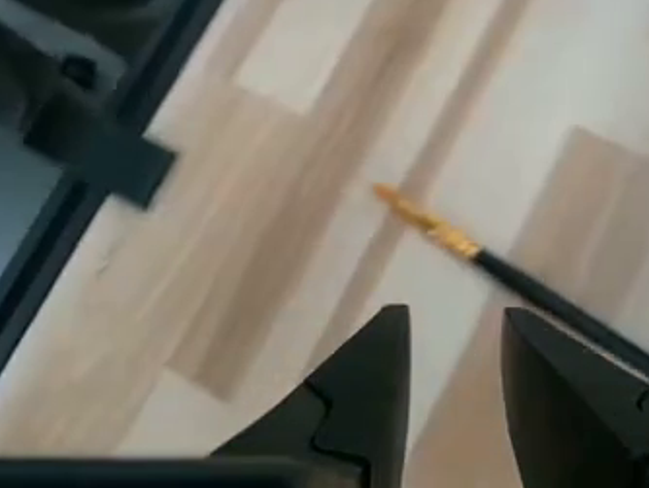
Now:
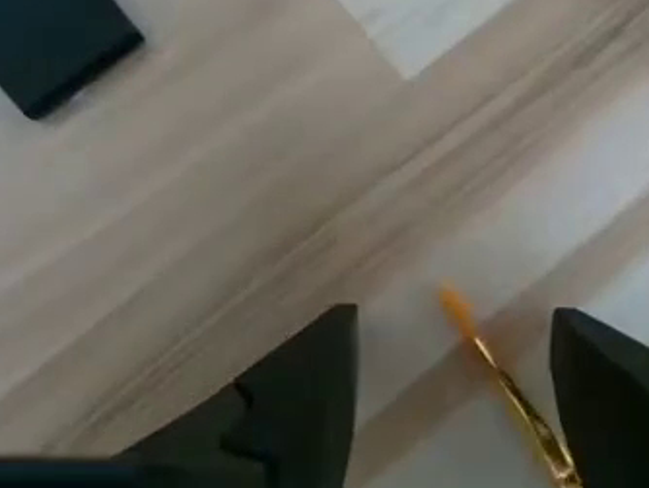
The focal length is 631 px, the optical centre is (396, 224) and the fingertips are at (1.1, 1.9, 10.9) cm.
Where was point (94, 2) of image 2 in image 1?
[148, 146]
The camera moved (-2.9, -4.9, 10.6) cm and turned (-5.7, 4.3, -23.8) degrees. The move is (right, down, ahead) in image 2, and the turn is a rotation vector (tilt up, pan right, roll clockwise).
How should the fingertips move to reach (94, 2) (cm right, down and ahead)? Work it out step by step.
Match in image 1: (148, 146)
Lens distortion: small
Without the rotation = (148, 146) rotated by (5.7, -4.3, 23.8) degrees = (155, -30)
Parallax in x = 155 - 94 = 61 px
Pixels from centre = 155 - 396 = -241 px
Depth = (focal length × move right - pixels from centre × move ahead) / parallax = (631 × (-2.9) - (-241) × 10.6) / 61 = (-1829.9 - (-2554.6)) / 61 = 724.7 / 61 = 11.9 cm
Right of the camera = (x - centre x) × depth / focal length = (94 - 396) × 11.9 / 631 = -5.7 cm
Down from the camera = (y - centre y) × depth / focal length = (2 - 224) × 11.9 / 631 = -4.2 cm
Offset = (right, down, depth) - fingertips = (-5.7, -4.2, 11.9) - (1.1, 1.9, 10.9) = (-6.8, -6.1, 1.0) cm
Between the fingers? no
